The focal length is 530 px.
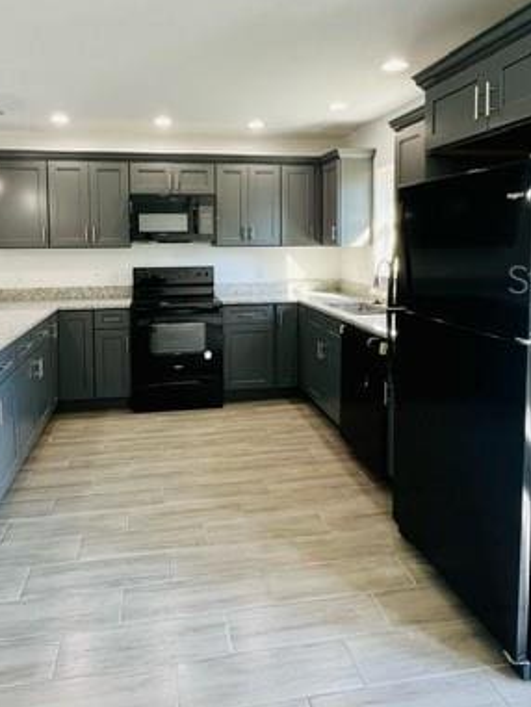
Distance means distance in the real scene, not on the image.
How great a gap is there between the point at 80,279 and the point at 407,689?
4035mm

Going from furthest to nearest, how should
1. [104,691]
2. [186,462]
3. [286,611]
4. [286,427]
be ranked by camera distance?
[286,427], [186,462], [286,611], [104,691]

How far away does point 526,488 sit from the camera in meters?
1.84

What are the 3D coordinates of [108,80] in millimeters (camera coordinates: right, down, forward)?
(-974, -1694, 3014)

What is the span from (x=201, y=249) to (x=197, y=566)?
314cm

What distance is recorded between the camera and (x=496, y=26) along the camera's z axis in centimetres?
184

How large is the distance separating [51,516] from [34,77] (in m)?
2.52

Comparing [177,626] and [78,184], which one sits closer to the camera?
[177,626]

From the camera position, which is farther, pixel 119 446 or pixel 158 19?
pixel 119 446

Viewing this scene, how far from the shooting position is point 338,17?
220cm

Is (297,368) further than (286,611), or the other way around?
(297,368)

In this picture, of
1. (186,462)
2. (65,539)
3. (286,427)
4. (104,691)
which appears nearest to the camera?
(104,691)

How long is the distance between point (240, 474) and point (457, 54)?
256 centimetres

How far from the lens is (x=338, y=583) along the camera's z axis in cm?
242

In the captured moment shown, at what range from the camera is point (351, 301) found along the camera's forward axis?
14.9 feet

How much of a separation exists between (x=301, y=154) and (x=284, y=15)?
2.70 m

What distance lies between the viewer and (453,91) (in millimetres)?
2193

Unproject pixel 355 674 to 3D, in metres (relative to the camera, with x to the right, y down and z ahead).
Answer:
(0.29, 1.06, 1.98)

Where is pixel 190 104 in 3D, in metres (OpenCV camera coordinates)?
(-0.55, -1.82, 3.61)

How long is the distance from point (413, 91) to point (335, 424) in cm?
248

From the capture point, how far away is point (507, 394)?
185 centimetres

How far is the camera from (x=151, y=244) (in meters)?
4.81

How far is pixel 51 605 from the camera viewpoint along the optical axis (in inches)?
88.4
